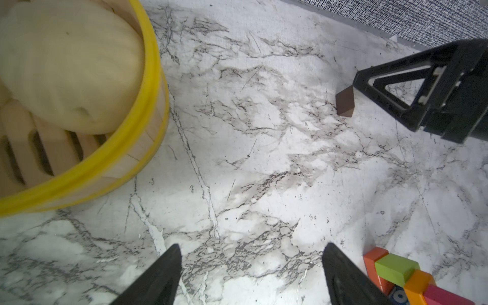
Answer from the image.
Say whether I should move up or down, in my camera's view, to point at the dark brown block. For pointing at the dark brown block, the required shift in the wrist image is up.
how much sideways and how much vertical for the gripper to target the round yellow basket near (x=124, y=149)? To face the round yellow basket head-on, the hand should translate 72 mm left and 47 mm up.
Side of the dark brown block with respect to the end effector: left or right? Horizontally, the dark brown block is offset from the gripper to the right.
